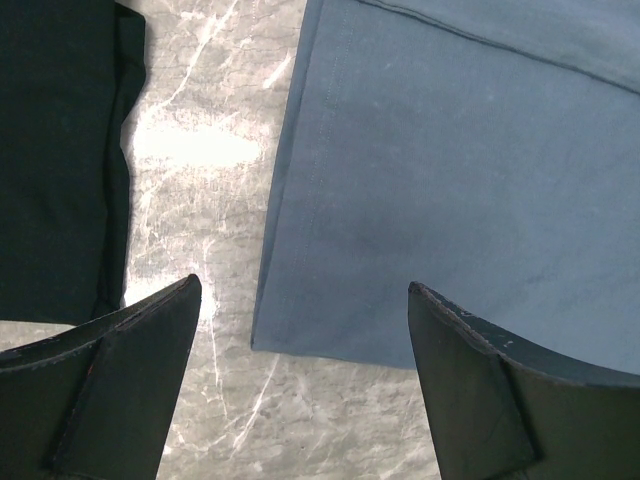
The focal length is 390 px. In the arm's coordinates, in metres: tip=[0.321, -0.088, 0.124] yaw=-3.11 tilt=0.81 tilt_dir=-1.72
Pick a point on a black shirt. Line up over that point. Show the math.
Black shirt: pixel (55, 161)
Going straight down, the gripper lands at: (280, 253)
Offset right in the image: about -0.123 m
Offset up in the image: about 0.055 m
Image right, in the arm's axes = (cos(yaw), sin(yaw)) = (cos(-3.11), sin(-3.11)) = (-1.000, -0.032)
Image up, in the arm's axes = (-sin(yaw), cos(yaw)) = (0.032, -1.000)
Move = offset right * image right + offset up * image up = -0.123 * (-1.000, -0.032) + 0.055 * (0.032, -1.000) = (0.125, -0.051) m
New position = tip + move = (0.321, -0.088) + (0.125, -0.051) = (0.446, -0.139) m
Distance to move = sqrt(0.125^2 + (-0.051)^2) = 0.135 m
Already lined up (within 0.02 m)? 0.135 >= 0.02, so no
